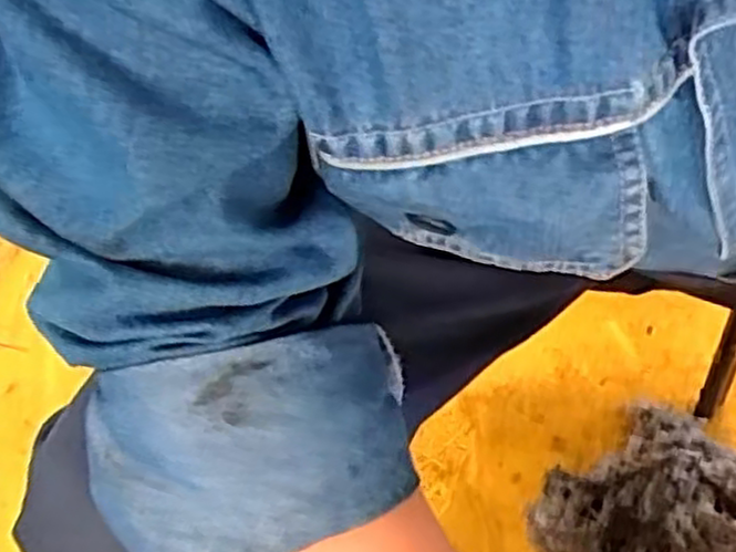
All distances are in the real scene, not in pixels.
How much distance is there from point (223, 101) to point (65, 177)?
0.050m

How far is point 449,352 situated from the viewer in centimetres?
39.6

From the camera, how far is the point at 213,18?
202 millimetres

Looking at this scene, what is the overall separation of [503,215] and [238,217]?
0.245 ft

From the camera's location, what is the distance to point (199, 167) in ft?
0.704

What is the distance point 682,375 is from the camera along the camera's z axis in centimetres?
75.9

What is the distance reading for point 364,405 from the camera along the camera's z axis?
0.280 metres

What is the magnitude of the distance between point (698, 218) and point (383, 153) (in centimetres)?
10.6

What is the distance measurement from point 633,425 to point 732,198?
53.3cm

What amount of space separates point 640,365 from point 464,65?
623 mm

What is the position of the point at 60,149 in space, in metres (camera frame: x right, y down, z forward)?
(-0.084, -0.034, 0.233)

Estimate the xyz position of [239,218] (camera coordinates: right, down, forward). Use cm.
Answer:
(-3.6, -1.5, 23.5)

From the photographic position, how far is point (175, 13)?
0.199m

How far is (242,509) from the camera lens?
0.255 metres

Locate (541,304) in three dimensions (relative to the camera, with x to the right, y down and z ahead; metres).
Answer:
(0.095, 0.017, 0.435)

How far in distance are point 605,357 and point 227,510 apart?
59.4cm

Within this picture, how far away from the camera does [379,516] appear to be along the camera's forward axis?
0.271 meters

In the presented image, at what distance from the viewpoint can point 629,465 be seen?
69.4cm
